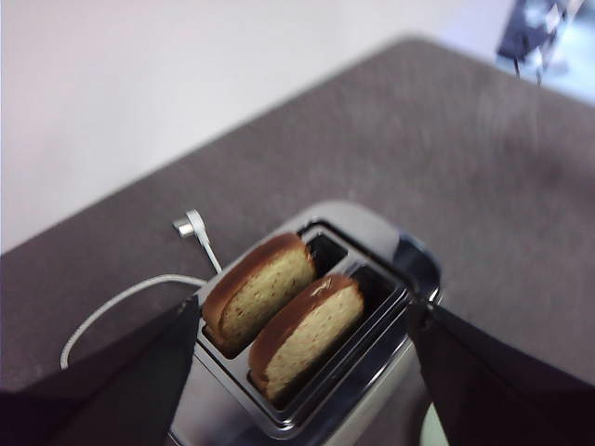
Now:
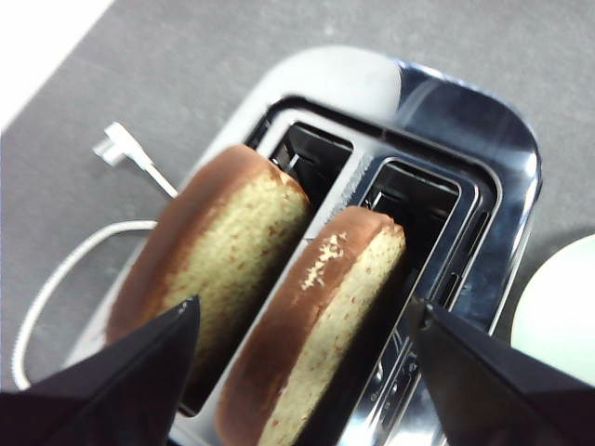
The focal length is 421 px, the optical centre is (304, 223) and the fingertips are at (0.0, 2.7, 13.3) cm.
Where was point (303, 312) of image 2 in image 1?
[307, 304]
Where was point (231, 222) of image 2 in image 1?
[280, 265]
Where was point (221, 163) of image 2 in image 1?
[284, 237]
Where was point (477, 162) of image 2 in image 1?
[408, 279]
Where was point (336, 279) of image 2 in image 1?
[325, 296]
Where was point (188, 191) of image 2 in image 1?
[265, 242]
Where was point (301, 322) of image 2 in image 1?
[305, 308]
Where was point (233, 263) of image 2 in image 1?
[271, 289]
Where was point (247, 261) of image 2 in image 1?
[277, 293]
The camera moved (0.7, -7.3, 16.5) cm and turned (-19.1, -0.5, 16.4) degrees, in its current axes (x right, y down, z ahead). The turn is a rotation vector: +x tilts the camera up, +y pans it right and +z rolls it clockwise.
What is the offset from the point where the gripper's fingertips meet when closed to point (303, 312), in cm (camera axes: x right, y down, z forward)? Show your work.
Match in image 1: (307, 304)
Lens distortion: small
Without the rotation = (307, 304) rotated by (19.1, 0.5, -16.4) degrees = (313, 160)
Shift in y = 160 - 312 = -152 px
Pixels from centre = 160 - 223 = -63 px
Depth = (focal length * move down - pixels from centre * move ahead) / shift = (421 * (-7.3) - (-63) * 16.5) / (-152) = (-3073.3 - (-1039.5)) / (-152) = -2033.8 / (-152) = 13.4 cm
Right of the camera = (x - centre x) * depth / focal length = (303 - 304) * 13.4 / 421 = 0.0 cm
Down from the camera = (y - centre y) * depth / focal length = (312 - 223) * 13.4 / 421 = 2.8 cm
From the fingertips = (right, down, depth) - fingertips = (0.0, 2.8, 13.4) - (0.0, 2.7, 13.3) = (0.0, 0.1, 0.1) cm
If I closed now, would that point be between the fingertips? yes
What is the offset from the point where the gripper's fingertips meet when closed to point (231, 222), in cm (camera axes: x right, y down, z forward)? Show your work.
Match in image 1: (280, 265)
Lens distortion: small
Without the rotation = (280, 265) rotated by (19.1, 0.5, -16.4) degrees = (276, 129)
Shift in y = 129 - 222 = -93 px
Pixels from centre = 129 - 223 = -94 px
Depth = (focal length * move down - pixels from centre * move ahead) / shift = (421 * (-7.3) - (-94) * 16.5) / (-93) = (-3073.3 - (-1551)) / (-93) = -1522.3 / (-93) = 16.4 cm
Right of the camera = (x - centre x) * depth / focal length = (231 - 304) * 16.4 / 421 = -2.8 cm
Down from the camera = (y - centre y) * depth / focal length = (222 - 223) * 16.4 / 421 = 0.0 cm
From the fingertips = (right, down, depth) - fingertips = (-2.8, 0.0, 16.4) - (0.0, 2.7, 13.3) = (-2.8, -2.7, 3.1) cm
If I closed now, would that point be between the fingertips? no
